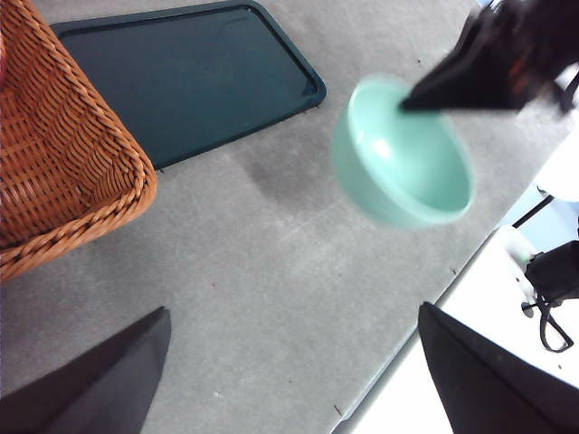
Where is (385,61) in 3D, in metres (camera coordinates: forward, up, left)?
(0.604, 0.230, -0.131)

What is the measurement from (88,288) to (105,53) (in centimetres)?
22.3

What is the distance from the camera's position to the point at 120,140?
0.282 m

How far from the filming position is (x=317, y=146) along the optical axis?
45.9 centimetres

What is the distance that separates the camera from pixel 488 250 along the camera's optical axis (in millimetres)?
514

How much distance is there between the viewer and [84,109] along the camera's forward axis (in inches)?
11.34

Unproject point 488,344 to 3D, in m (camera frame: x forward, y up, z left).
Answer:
(0.094, -0.029, -0.044)

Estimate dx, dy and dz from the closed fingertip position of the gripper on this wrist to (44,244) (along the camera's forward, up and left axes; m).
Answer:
(0.108, 0.014, 0.142)

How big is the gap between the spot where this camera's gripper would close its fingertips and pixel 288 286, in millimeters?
242

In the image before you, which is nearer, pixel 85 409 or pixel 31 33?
pixel 85 409

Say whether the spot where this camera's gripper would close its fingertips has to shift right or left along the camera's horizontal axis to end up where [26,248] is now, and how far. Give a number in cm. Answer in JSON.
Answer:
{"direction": "left", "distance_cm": 14.9}

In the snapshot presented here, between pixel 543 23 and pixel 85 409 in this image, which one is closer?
pixel 85 409

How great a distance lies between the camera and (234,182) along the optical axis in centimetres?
38.7

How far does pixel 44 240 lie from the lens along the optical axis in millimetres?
232

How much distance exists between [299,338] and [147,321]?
0.251 metres

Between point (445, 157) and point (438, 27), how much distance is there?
0.494 metres

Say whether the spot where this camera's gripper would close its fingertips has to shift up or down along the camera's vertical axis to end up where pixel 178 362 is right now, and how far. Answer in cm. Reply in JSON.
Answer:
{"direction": "down", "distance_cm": 7.4}

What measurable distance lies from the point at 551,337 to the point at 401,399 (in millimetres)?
246

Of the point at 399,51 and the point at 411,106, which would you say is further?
the point at 399,51

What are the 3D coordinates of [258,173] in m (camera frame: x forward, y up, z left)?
(0.404, 0.044, 0.038)

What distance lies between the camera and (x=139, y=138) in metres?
0.356

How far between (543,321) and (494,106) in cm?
31.8

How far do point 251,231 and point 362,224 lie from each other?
5.10 inches

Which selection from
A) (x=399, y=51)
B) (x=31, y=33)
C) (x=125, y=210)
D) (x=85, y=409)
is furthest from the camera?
(x=399, y=51)

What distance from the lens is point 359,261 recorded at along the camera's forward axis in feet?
1.351

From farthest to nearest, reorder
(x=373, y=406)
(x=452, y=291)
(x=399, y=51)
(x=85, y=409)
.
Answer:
(x=399, y=51) > (x=452, y=291) > (x=373, y=406) > (x=85, y=409)

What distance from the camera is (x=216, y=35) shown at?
1.507 ft
